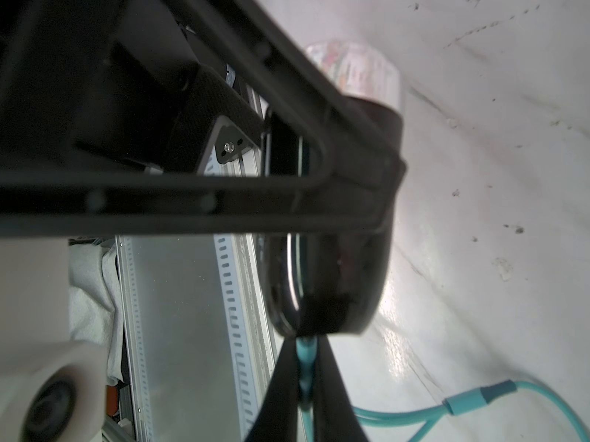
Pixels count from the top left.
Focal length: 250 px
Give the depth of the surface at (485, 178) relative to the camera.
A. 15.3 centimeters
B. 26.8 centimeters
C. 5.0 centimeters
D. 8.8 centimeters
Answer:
A.
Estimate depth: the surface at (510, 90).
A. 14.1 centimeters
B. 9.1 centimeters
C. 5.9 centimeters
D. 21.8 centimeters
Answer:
A.
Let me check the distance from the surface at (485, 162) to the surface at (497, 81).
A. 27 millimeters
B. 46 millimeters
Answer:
B.
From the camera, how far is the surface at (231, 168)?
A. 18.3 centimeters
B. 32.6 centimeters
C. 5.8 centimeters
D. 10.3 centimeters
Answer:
B.
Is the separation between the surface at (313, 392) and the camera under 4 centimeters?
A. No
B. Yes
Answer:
A.
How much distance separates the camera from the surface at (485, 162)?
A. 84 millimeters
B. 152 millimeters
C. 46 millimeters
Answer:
B.
